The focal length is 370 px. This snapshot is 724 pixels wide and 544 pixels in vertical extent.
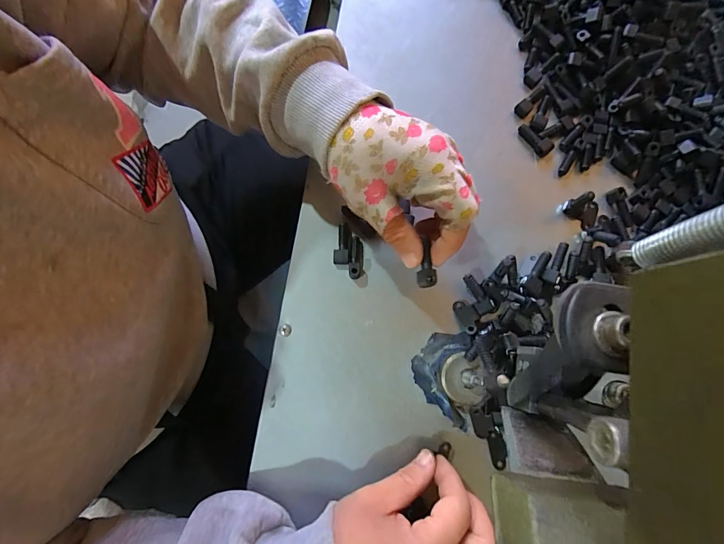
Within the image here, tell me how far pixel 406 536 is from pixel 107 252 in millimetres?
261

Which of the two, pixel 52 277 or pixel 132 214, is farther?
pixel 132 214

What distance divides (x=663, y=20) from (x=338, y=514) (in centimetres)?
48.9

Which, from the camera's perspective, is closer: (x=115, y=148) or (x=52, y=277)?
(x=52, y=277)

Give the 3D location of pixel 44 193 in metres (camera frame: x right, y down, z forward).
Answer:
(-0.168, -0.042, 0.194)

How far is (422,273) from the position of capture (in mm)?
251

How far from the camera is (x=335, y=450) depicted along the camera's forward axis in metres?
0.29

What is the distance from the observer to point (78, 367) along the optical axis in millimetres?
220

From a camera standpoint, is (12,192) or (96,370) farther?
(96,370)

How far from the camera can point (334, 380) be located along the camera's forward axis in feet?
0.98

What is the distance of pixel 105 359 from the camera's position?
0.24 meters

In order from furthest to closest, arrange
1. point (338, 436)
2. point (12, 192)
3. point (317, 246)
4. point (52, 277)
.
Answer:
point (317, 246), point (338, 436), point (52, 277), point (12, 192)

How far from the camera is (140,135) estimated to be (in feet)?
0.90

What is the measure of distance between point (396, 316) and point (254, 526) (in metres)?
0.17

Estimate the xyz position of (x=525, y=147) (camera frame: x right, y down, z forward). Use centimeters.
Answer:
(15.3, -11.7, 34.5)

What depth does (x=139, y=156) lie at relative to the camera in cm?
26.9

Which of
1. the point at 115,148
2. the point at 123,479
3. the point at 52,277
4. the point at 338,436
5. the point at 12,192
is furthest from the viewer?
the point at 123,479

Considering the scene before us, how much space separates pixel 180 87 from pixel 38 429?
0.25m

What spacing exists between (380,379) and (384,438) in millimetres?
44

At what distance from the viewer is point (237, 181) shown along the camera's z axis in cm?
48.5

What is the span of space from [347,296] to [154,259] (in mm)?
152

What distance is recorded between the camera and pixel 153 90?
0.29 meters

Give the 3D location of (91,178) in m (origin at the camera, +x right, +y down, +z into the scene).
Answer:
(-0.165, -0.057, 0.225)
